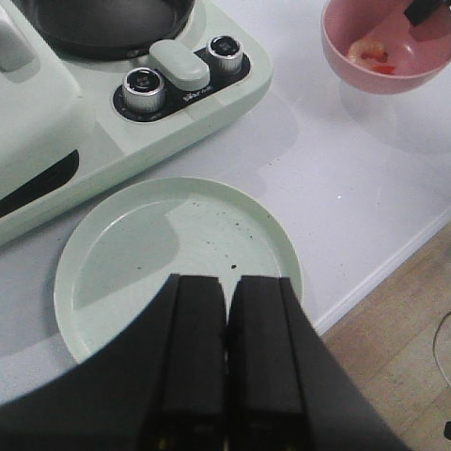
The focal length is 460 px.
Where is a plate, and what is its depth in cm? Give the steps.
Pixel: (186, 225)
Edges: (54, 287), (278, 224)
Apparent size = √((278 − 54)² + (287 − 224)²) = 233 px
Physical size ≈ 18.1 cm
Distance from the camera = focal length × physical size ÷ apparent size = 460 × 18.1 ÷ 233 = 35.7 cm
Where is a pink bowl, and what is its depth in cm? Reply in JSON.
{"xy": [420, 51], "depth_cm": 51.0}
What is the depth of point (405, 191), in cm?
44.5
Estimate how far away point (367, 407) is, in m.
0.071
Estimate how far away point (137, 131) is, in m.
0.373
